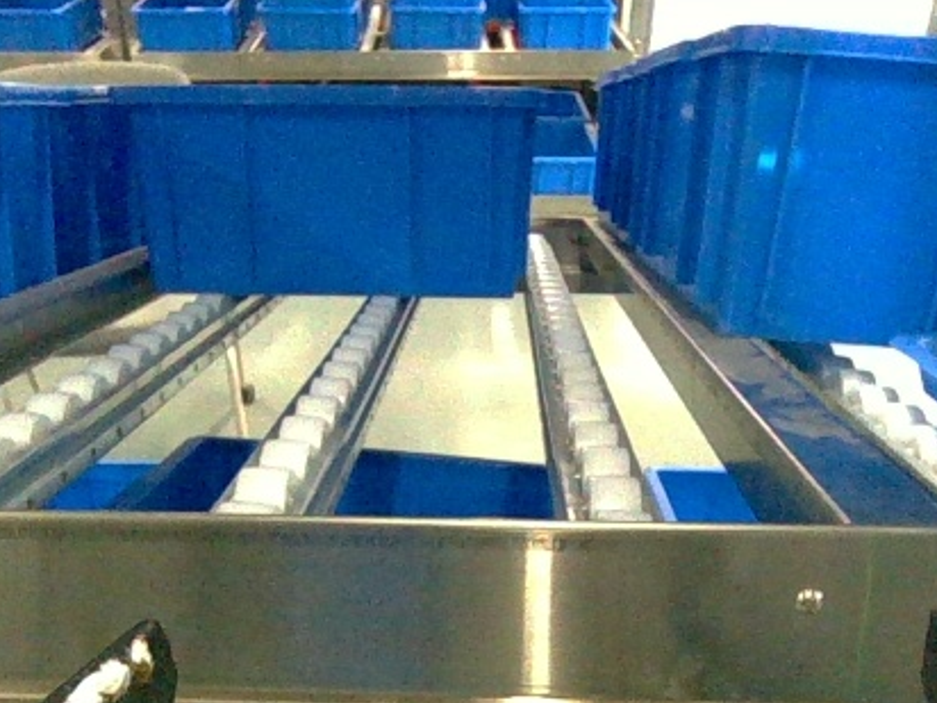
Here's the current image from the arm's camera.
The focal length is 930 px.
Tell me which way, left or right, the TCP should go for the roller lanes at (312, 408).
Left.
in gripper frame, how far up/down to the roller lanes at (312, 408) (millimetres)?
Down 171 millimeters.
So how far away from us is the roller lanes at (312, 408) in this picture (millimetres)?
510 millimeters.
